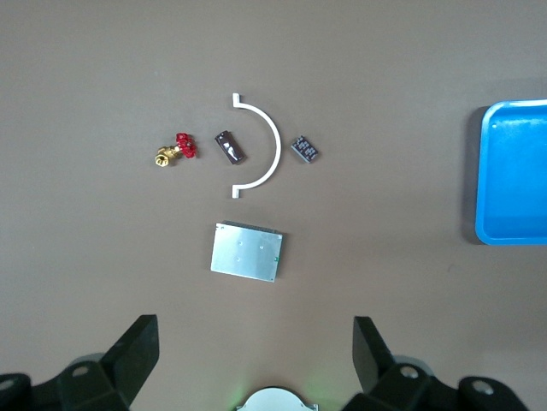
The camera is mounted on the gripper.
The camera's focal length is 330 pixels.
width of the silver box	0.130 metres
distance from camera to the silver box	0.648 metres
